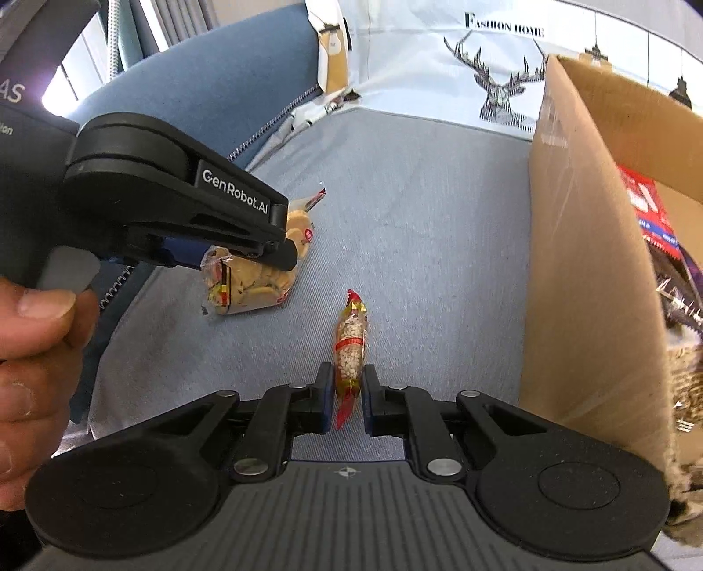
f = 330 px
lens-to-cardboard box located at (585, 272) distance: 114 mm
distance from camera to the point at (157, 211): 89 mm
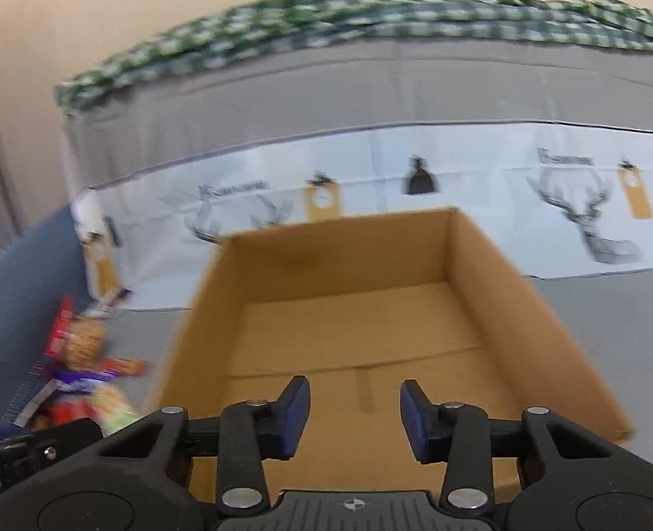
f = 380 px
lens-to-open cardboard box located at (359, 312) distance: 440 mm
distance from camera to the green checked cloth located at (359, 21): 570 mm
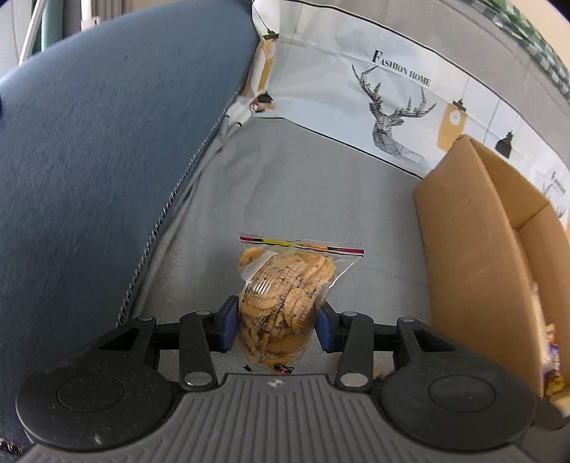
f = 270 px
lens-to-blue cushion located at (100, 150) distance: 110 mm
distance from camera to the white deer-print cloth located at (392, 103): 434 mm
